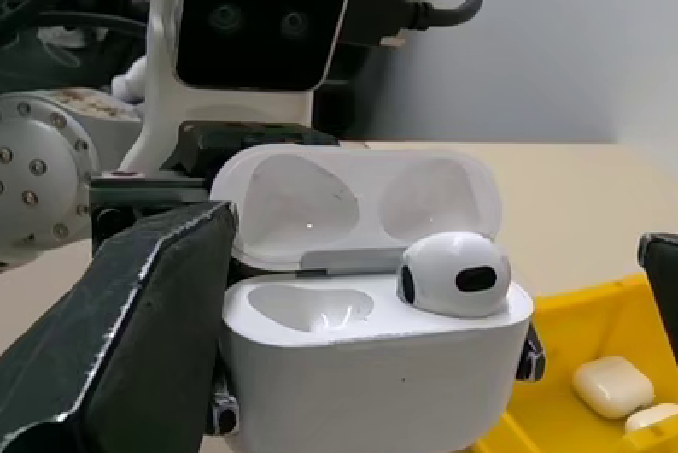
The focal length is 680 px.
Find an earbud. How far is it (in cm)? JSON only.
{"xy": [456, 272], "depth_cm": 10.8}
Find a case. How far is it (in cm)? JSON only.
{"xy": [354, 378], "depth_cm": 10.4}
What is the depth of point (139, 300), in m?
0.065
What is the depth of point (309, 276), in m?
0.115
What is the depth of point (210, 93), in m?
0.179
